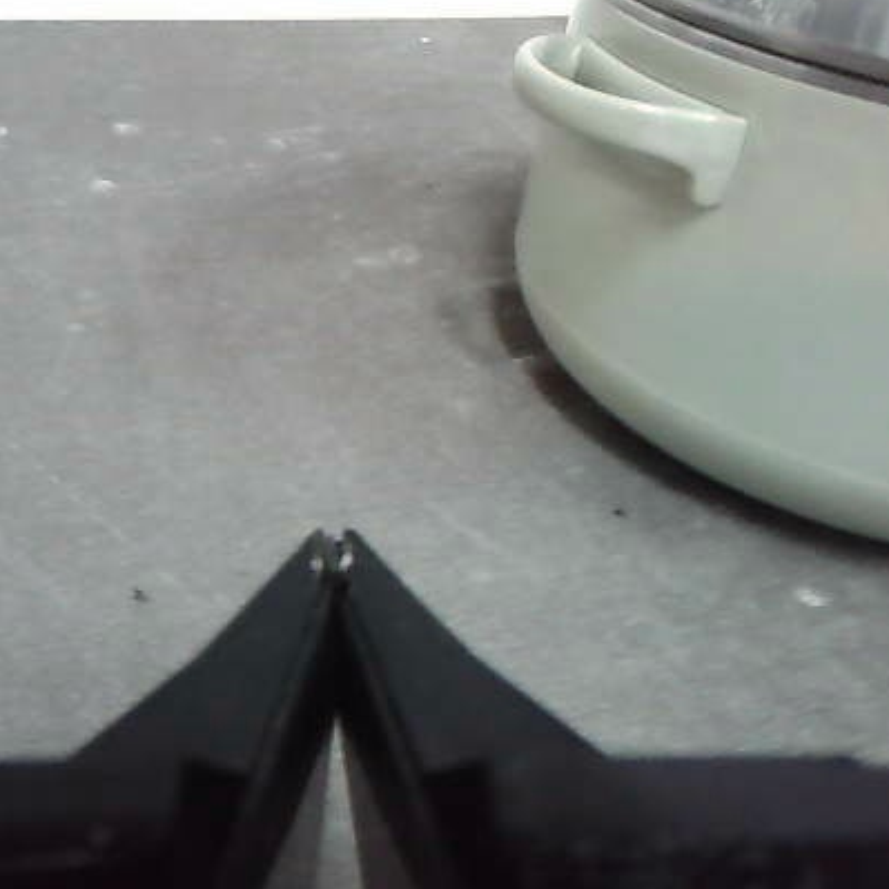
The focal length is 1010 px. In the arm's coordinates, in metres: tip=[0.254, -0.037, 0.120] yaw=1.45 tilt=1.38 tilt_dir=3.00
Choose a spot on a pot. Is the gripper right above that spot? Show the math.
Pot: pixel (774, 237)
Spot straight below the gripper: below the image
Error right in the image ≈ 0.111 m
Error up in the image ≈ 0.135 m
Image right, in the arm's axes = (cos(yaw), sin(yaw)) = (cos(1.45), sin(1.45)) = (0.121, 0.993)
Image up, in the arm's axes = (-sin(yaw), cos(yaw)) = (-0.993, 0.121)
Move = error right · image right + error up · image up = 0.111 · (0.121, 0.993) + 0.135 · (-0.993, 0.121) = (-0.121, 0.127) m
Target = tip + move = (0.254, -0.037) + (-0.121, 0.127) = (0.133, 0.090) m
Length of the move = √((-0.121)² + 0.127²) = 0.175 m
Lined up (within 0.02 m)? 0.175 ≥ 0.02, so no
